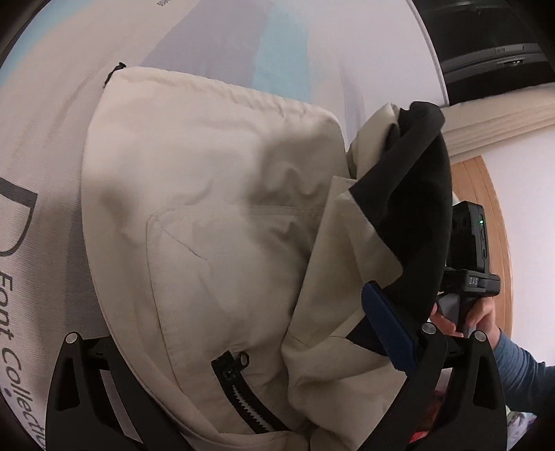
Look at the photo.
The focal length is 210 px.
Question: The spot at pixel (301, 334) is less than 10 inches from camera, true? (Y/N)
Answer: Y.

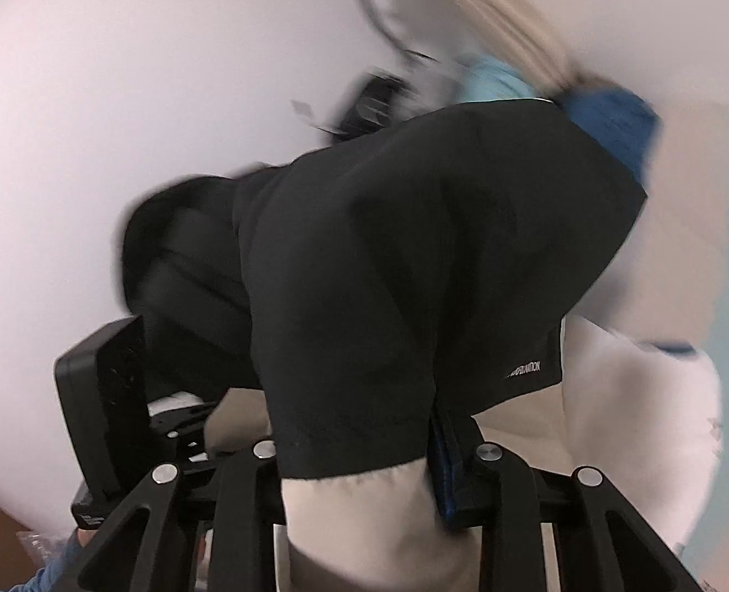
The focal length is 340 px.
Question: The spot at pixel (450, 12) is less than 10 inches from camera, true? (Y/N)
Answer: N.

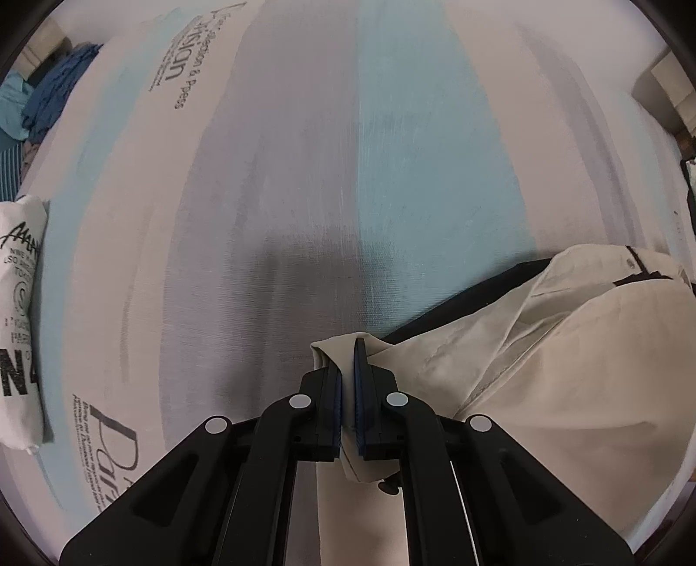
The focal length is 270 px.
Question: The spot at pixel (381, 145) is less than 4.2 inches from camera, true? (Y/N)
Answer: N.

